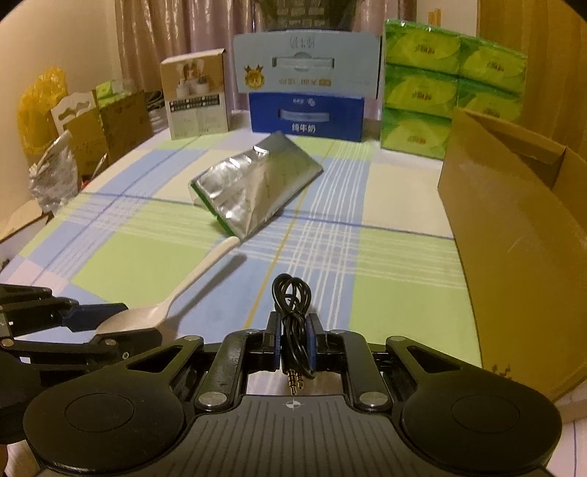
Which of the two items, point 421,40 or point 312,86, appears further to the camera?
point 312,86

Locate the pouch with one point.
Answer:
(253, 187)

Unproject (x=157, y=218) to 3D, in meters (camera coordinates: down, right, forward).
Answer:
(-0.044, -0.169, 0.313)

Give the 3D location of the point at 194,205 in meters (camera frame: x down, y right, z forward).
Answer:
(-0.061, -0.125, 0.329)

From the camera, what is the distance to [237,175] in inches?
11.01

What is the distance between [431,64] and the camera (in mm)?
323

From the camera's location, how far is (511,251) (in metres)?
0.144

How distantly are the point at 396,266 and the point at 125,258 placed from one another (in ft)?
0.917

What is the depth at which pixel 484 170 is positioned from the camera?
19.1cm

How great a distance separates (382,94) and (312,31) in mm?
166

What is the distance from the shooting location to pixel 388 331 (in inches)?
7.62

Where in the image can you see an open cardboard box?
[514, 235]

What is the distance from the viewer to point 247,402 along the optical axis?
56 mm

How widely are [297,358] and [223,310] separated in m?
0.117

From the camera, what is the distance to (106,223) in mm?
310

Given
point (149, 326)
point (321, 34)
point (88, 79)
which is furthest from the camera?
point (88, 79)

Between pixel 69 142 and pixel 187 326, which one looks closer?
pixel 187 326

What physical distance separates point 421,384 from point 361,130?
1.587ft

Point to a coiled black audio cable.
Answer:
[291,308]

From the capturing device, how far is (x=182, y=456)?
0.122 ft
